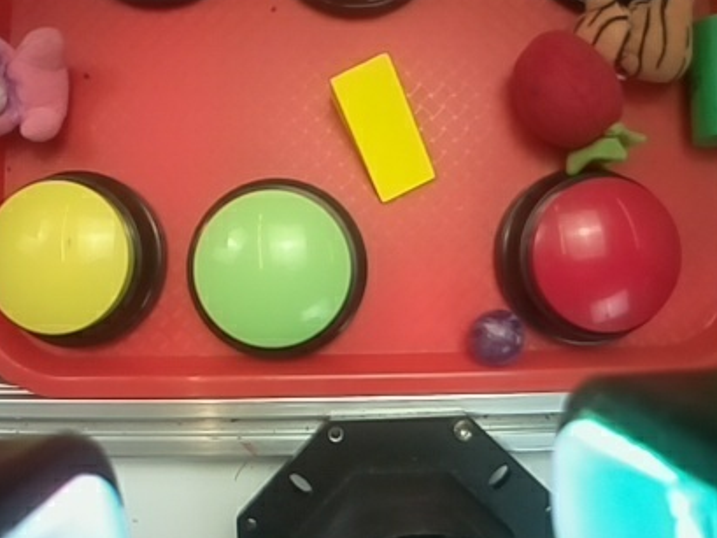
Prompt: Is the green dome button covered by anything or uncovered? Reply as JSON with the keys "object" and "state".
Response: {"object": "green dome button", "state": "uncovered"}

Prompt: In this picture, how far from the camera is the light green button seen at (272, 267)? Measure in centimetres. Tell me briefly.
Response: About 25.3 cm from the camera.

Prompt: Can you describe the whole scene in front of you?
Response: I see several large dome buttons with black bases, including yellow, green and red ones, laid out with a yellow block and a small purple ball. Some soft toys are near the top and sides, including a pink one and a striped one. Parts of my gripper show along the bottom of the view.

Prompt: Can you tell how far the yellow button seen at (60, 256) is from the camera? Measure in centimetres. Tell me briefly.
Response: It's 25.5 cm away.

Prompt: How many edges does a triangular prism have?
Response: Nine edges

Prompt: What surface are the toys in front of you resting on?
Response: They are resting on a red plastic tray with a raised rim.

